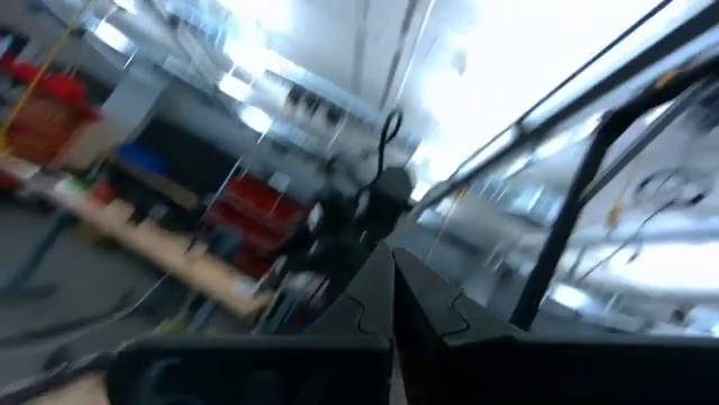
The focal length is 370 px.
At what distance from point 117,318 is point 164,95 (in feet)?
6.102

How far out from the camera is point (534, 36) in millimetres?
1657

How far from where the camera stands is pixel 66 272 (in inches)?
111.65

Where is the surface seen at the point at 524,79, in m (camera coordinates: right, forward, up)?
(0.841, 1.878, 0.656)

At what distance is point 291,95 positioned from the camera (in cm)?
296.0

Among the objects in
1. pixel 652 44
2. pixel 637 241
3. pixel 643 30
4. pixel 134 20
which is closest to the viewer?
pixel 652 44

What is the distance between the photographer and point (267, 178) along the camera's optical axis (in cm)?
289.6

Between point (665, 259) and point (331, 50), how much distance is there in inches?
101.07

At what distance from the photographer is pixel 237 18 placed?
102.33 inches

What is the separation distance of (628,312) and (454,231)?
5.059ft

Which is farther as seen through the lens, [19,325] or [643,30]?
[19,325]

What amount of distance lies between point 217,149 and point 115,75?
46.07 inches

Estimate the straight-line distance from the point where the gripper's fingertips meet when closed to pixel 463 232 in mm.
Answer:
3195

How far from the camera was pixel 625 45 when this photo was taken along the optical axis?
1.239 metres

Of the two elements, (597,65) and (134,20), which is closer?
(597,65)

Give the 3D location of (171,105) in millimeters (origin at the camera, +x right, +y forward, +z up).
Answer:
(-1636, 3097, 861)

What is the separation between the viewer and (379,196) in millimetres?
536

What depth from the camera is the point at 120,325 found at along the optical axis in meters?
2.548

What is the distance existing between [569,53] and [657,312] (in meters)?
2.268

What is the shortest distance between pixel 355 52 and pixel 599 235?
211.3cm

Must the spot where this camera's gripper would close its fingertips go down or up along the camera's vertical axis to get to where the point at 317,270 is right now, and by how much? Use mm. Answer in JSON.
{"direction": "down", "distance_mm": 71}

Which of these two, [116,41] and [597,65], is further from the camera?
[116,41]

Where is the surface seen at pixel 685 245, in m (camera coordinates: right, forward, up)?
(1.926, 2.138, -0.239)

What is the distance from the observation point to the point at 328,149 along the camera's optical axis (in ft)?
10.069

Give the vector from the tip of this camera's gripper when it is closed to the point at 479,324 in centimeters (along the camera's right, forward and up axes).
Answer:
(1.0, -4.7, -0.2)

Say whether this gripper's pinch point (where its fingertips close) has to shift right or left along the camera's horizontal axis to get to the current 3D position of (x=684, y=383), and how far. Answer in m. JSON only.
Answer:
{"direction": "right", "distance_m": 0.022}

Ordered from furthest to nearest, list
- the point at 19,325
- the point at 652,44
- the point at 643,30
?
1. the point at 19,325
2. the point at 643,30
3. the point at 652,44
